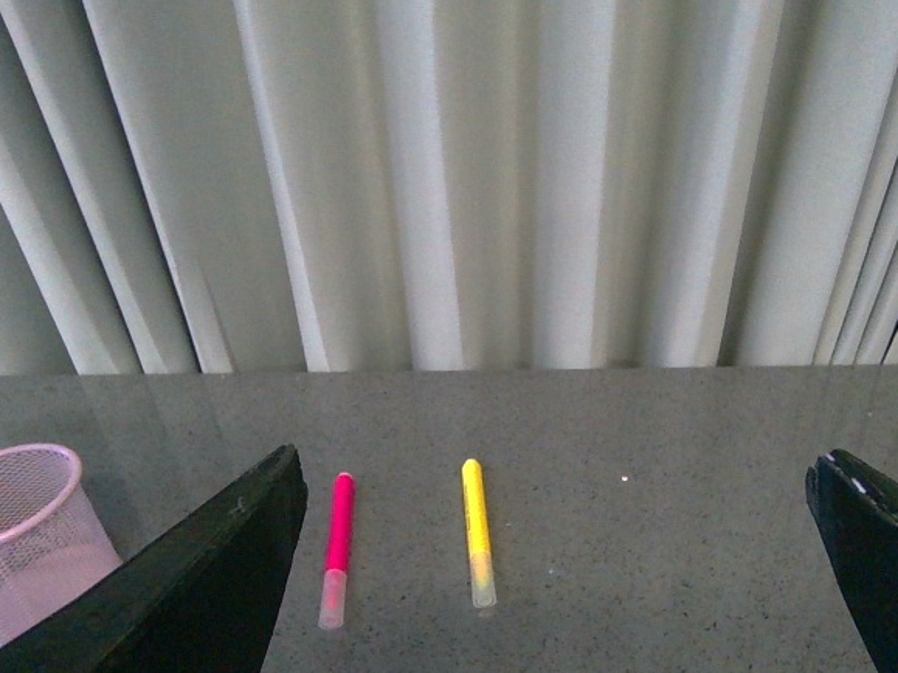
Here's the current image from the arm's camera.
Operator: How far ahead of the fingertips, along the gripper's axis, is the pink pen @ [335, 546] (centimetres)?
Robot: Roughly 22.6 centimetres
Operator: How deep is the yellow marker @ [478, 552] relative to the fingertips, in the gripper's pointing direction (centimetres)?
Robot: Roughly 22.3 centimetres
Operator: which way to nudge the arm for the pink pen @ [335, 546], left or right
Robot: Left
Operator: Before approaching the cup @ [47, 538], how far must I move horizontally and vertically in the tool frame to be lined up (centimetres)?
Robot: 26.3 centimetres to the left, 20.7 centimetres down
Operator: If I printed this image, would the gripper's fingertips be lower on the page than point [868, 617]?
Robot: No
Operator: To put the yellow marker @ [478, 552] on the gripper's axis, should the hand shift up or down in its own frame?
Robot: Down
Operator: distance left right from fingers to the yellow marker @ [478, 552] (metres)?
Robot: 0.022 metres to the left
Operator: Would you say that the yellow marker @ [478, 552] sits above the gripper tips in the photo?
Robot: No
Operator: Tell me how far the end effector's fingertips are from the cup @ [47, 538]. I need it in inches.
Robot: Roughly 14.7 inches
